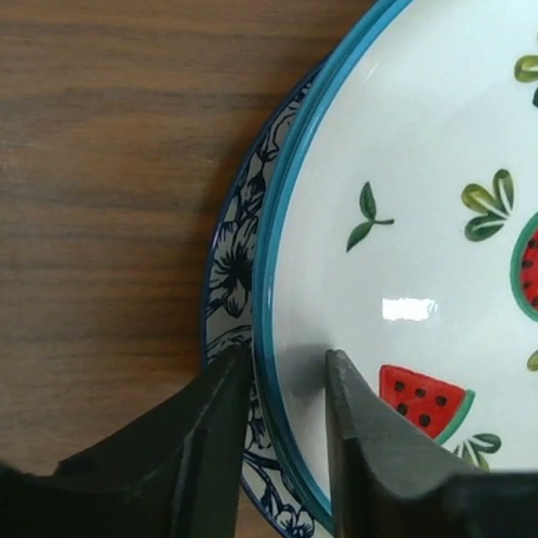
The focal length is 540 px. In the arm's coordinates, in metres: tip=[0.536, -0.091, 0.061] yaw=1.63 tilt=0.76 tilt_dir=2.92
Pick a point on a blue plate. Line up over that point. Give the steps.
Blue plate: pixel (231, 280)
Going straight down, the gripper lands at: (286, 359)
Error right in the picture ≈ -0.013 m
Error up in the picture ≈ 0.020 m
Picture right, in the arm's axes = (cos(yaw), sin(yaw)) = (cos(1.63), sin(1.63)) = (-0.059, 0.998)
Picture up, in the arm's axes = (-sin(yaw), cos(yaw)) = (-0.998, -0.059)
Move = error right × picture right + error up × picture up = -0.013 × (-0.059, 0.998) + 0.020 × (-0.998, -0.059) = (-0.019, -0.014) m
Target = tip + move = (0.536, -0.091) + (-0.019, -0.014) = (0.517, -0.105) m
Length of the move = √((-0.019)² + (-0.014)²) = 0.024 m
Lined up already (within 0.02 m)? 0.024 ≥ 0.02, so no
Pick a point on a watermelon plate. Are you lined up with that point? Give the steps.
Watermelon plate: pixel (473, 280)
Going straight down, the gripper lands at: (286, 359)
Error right in the picture ≈ 0.058 m
Error up in the picture ≈ 0.020 m
Picture right, in the arm's axes = (cos(yaw), sin(yaw)) = (cos(1.63), sin(1.63)) = (-0.059, 0.998)
Picture up, in the arm's axes = (-sin(yaw), cos(yaw)) = (-0.998, -0.059)
Move = error right × picture right + error up × picture up = 0.058 × (-0.059, 0.998) + 0.020 × (-0.998, -0.059) = (-0.023, 0.057) m
Target = tip + move = (0.536, -0.091) + (-0.023, 0.057) = (0.513, -0.034) m
Length of the move = √((-0.023)² + 0.057²) = 0.061 m
Lined up (within 0.02 m)? 0.061 ≥ 0.02, so no
